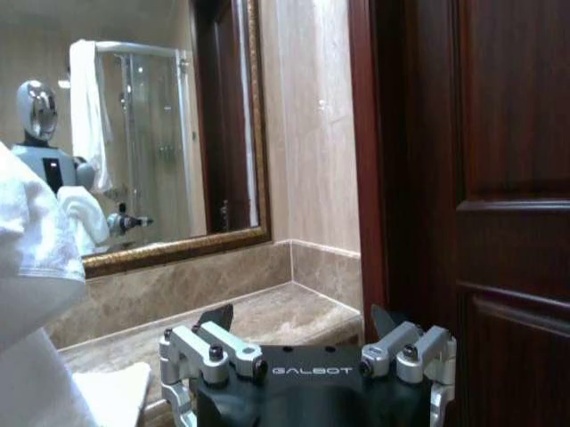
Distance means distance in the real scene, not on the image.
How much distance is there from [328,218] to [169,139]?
6.461 ft

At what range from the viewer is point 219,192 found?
1.945 meters

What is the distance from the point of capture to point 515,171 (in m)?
0.538

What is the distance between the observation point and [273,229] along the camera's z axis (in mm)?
1027

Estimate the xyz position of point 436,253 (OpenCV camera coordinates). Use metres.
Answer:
(0.353, 0.063, 0.680)

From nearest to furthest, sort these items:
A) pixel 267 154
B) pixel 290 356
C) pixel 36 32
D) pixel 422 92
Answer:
pixel 290 356
pixel 422 92
pixel 267 154
pixel 36 32

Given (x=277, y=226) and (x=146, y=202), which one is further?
(x=146, y=202)

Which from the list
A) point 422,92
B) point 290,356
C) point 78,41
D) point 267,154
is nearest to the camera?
point 290,356

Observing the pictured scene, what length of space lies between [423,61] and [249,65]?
524 millimetres

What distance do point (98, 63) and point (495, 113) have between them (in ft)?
7.990

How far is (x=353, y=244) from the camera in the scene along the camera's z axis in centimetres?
78.8

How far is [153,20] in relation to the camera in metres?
2.572

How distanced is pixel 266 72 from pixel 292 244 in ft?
1.506

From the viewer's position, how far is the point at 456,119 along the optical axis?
622 millimetres

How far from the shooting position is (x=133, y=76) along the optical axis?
88.30 inches

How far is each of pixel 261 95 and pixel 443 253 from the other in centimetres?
65.5

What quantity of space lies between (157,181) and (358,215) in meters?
2.164

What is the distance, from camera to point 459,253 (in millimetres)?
638

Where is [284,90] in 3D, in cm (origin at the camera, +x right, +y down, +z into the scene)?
(-0.7, -33.9, 103.6)

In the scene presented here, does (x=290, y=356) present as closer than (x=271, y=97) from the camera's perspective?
Yes

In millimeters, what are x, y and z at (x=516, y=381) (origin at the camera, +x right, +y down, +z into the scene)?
(448, 240, 562)

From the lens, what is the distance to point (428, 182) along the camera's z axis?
684 mm

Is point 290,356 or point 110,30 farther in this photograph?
point 110,30
